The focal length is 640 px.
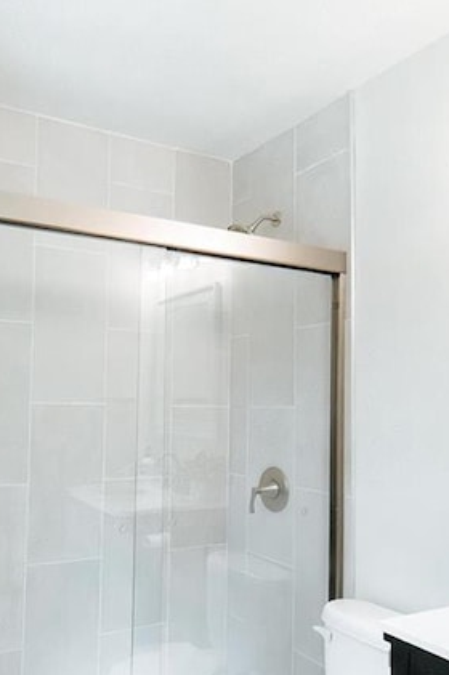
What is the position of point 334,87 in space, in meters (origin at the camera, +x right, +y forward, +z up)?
(0.37, 2.33, 0.86)

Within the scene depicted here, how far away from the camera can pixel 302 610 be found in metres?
2.27

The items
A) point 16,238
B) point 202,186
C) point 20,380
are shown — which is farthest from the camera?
point 202,186

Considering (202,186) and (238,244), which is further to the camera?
(202,186)

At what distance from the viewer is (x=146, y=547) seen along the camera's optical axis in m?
2.16

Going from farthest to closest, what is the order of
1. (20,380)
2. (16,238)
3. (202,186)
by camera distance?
(202,186), (20,380), (16,238)

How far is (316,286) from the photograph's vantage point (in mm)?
2348

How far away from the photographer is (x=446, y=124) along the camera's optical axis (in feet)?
6.60

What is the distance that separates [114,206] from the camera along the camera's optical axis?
2.63m

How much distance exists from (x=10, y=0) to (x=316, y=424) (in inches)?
65.3

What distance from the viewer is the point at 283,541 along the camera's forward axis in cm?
231

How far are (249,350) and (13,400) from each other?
2.85 ft

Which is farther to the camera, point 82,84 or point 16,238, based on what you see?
point 82,84

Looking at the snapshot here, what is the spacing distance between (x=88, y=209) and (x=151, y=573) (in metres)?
1.24

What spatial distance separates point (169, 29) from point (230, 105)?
0.52 metres

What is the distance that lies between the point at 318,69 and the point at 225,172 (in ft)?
2.72

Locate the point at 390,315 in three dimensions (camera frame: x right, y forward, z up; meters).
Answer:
(0.53, 2.15, 0.07)

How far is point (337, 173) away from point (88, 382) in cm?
117

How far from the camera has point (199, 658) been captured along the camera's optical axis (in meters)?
2.19

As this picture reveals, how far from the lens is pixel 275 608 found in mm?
2301

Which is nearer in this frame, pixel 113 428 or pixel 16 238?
pixel 16 238

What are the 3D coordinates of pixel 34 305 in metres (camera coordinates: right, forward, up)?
(-0.67, 2.17, 0.11)

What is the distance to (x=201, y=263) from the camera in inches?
85.1
